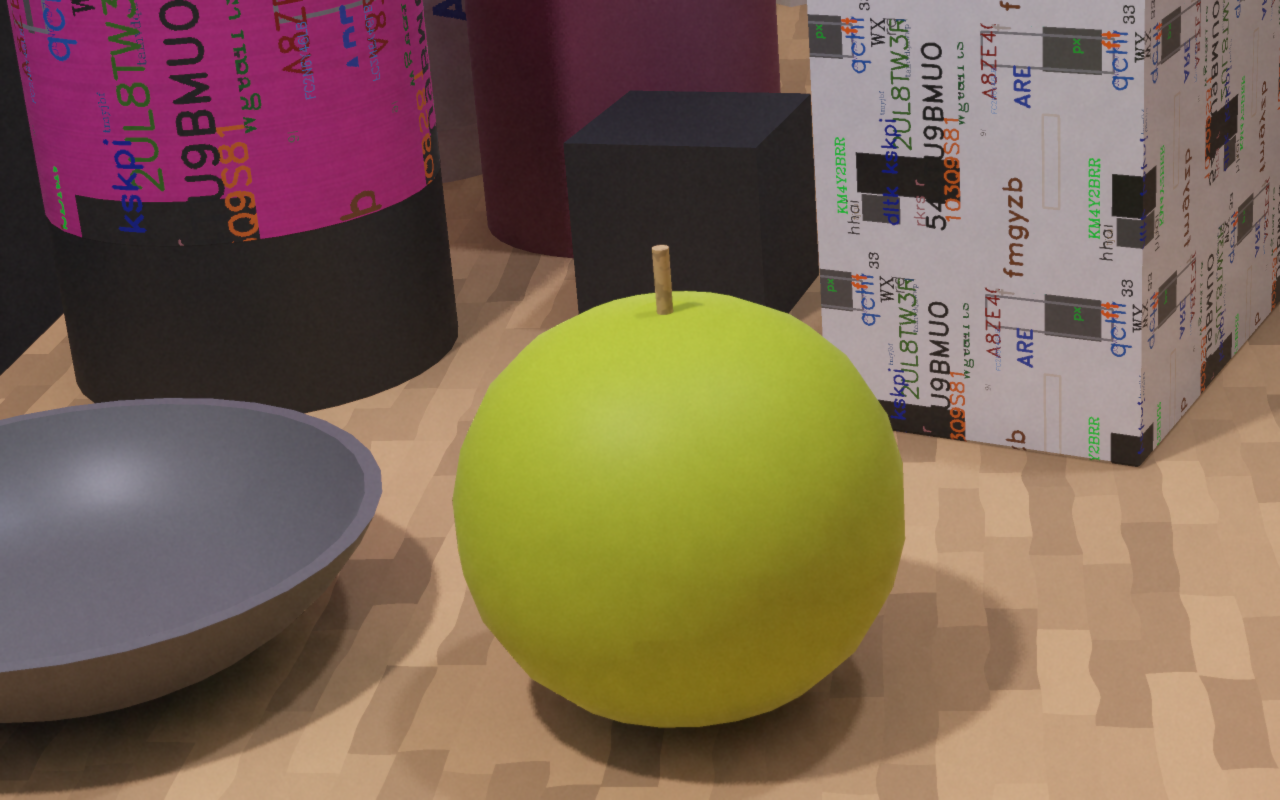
Prompt: Does the spot at (179, 210) or the spot at (680, 626) sit farther from the camera?
Response: the spot at (179, 210)

Prompt: I'd like to know the distance between the spot at (179, 210) and the cube at pixel (695, 196). Answer in metres.
Response: 0.111 m

Prompt: how far away is the spot at (1029, 680) from the camera in this shot
Answer in metres.
Response: 0.360 m

Prompt: Depth estimate for the cube at pixel (695, 196), please. Answer in metres.
Response: 0.500 m

Prompt: Guess how far the spot at (23, 23) is from the lens. Answer in metres.
Response: 0.473 m

